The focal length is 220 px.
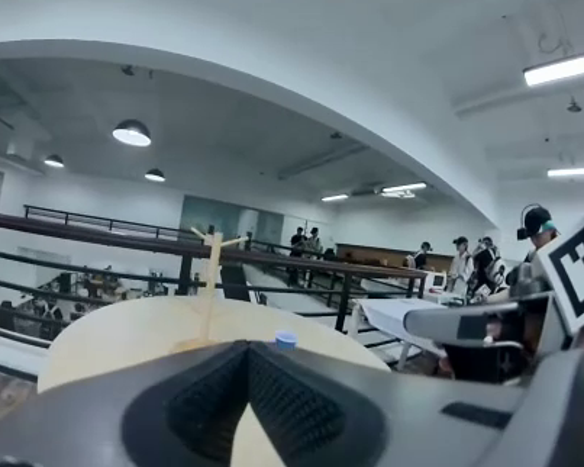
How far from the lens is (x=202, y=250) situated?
47.71 inches

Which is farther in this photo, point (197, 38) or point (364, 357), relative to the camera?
point (197, 38)

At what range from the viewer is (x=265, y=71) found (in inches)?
52.33

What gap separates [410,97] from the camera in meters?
2.257

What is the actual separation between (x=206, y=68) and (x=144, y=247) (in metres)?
1.232

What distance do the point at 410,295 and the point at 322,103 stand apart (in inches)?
93.11

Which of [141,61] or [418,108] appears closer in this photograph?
[141,61]

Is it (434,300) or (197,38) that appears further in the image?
(434,300)

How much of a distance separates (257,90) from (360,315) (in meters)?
1.784

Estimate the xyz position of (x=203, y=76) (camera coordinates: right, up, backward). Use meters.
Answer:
(-0.575, 1.113, -1.252)

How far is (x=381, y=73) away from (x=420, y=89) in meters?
0.820

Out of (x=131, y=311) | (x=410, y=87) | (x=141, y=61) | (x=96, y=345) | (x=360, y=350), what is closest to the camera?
(x=96, y=345)

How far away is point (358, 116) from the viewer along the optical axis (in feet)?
5.804

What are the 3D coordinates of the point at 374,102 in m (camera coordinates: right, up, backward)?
(0.820, 1.231, -1.901)

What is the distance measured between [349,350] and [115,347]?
76.3 centimetres

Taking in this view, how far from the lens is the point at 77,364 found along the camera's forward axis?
11.52 inches

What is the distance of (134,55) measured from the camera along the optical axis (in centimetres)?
95.1

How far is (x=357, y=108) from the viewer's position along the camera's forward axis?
1769mm

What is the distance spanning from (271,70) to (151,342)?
68.11 inches

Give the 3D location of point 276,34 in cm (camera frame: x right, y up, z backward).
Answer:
(-5.8, 156.2, -137.3)

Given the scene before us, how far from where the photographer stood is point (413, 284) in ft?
8.516

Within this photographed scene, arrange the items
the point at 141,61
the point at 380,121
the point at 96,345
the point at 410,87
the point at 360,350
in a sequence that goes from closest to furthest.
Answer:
the point at 96,345 → the point at 360,350 → the point at 141,61 → the point at 380,121 → the point at 410,87

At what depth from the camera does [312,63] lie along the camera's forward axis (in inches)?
60.59
